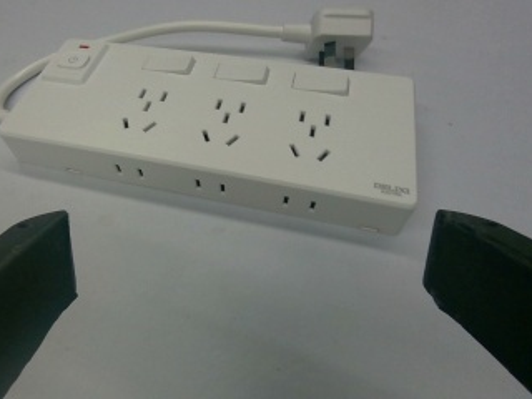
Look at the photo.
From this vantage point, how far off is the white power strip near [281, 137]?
0.179 m
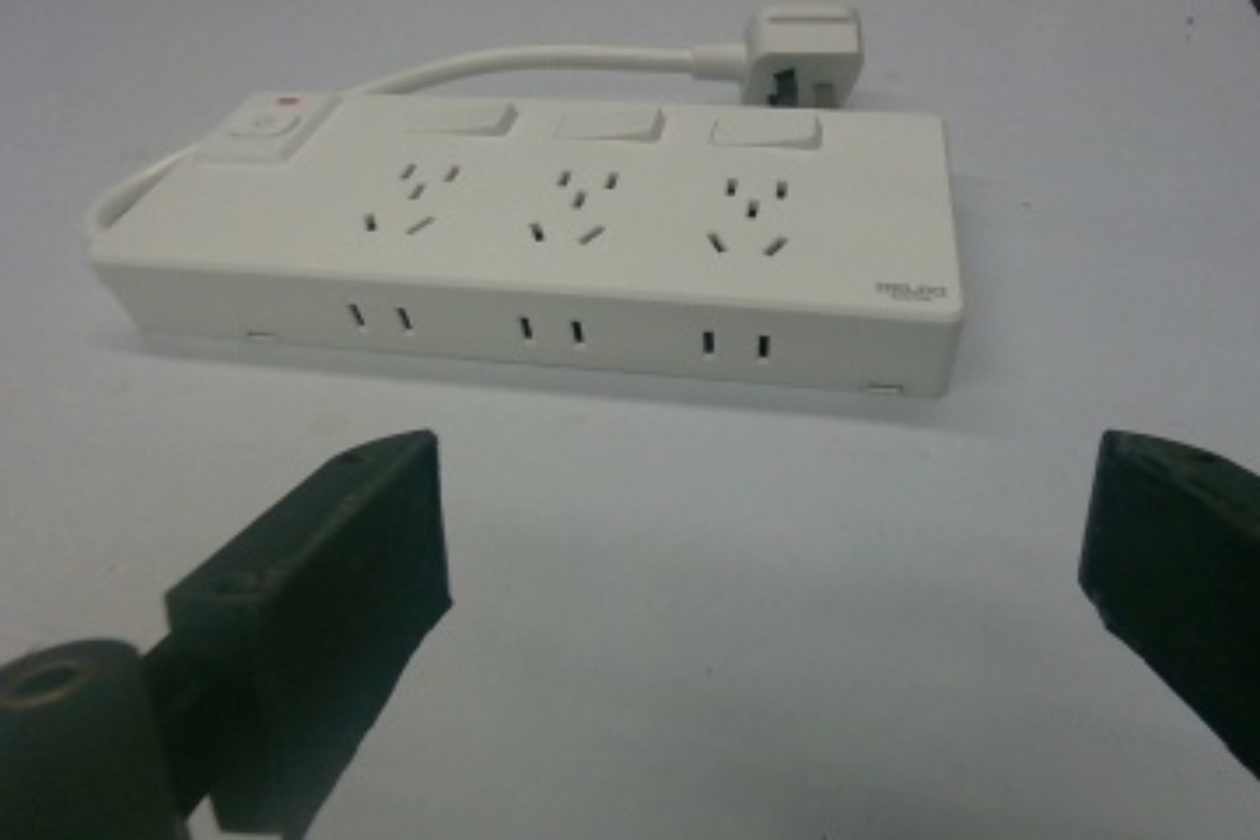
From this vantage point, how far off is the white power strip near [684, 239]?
0.182 m
